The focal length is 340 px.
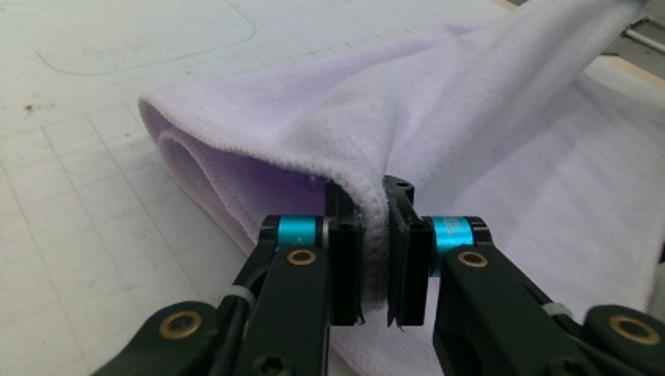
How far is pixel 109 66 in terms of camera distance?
0.686 feet

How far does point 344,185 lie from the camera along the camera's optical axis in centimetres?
9.2

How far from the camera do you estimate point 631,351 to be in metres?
0.050

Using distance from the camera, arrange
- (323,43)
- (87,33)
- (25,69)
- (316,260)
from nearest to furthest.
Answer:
(316,260) → (25,69) → (87,33) → (323,43)

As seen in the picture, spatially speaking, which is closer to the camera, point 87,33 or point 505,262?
point 505,262

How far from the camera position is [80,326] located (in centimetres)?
11.8

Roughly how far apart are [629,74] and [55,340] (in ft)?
1.714

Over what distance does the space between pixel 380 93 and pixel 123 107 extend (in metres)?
0.144

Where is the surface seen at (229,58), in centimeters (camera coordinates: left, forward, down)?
(7.3, 23.9, -9.1)

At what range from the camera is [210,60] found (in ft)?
0.767

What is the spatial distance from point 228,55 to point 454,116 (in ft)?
0.533

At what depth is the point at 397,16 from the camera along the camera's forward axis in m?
0.344

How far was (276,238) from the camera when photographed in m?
0.084

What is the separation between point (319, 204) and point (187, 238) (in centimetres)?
6.0

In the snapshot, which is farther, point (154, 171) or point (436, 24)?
point (436, 24)

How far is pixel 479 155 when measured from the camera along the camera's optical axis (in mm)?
199

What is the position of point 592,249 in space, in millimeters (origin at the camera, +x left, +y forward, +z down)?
(-145, 189, 35)

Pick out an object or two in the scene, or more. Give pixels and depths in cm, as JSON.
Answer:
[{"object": "towel", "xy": [471, 118], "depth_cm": 17.9}]
